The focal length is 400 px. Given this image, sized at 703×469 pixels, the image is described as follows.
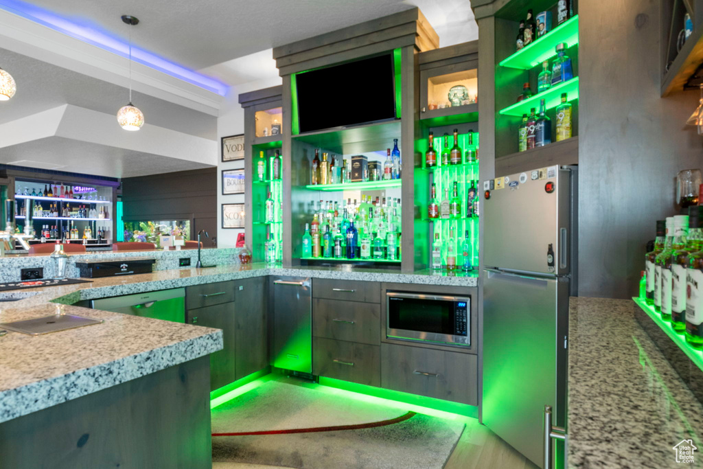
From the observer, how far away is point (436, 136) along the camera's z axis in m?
3.16

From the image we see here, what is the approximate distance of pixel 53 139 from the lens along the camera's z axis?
4973 millimetres

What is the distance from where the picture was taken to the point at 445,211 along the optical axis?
9.82ft

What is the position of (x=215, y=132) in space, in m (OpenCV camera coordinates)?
(-2.08, -1.56, 6.16)

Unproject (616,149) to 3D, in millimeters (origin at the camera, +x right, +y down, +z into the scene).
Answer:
(1234, -396, 1880)

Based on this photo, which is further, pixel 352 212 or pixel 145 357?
pixel 352 212

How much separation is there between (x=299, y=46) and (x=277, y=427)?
2.88 m

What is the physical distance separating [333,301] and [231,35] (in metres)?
2.27

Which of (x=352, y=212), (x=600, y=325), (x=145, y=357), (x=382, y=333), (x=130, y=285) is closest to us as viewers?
(x=145, y=357)

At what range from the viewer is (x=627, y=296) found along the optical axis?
6.14 ft

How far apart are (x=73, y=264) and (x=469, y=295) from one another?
8.45 ft

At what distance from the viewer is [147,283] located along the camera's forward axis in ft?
7.61

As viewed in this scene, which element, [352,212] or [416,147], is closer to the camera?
[416,147]

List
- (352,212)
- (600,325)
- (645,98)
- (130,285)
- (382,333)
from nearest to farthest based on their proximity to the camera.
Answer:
(600,325) < (645,98) < (130,285) < (382,333) < (352,212)

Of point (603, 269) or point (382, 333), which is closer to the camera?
point (603, 269)

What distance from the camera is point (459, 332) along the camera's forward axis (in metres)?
2.52

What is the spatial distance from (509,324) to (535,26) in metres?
1.78

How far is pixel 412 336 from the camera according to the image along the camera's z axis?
266 centimetres

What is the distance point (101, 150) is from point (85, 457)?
5768mm

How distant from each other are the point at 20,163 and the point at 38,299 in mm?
6608

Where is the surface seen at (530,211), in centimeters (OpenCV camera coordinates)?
(93, -12, 210)

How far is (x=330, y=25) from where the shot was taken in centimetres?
310

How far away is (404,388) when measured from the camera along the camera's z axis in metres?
2.67
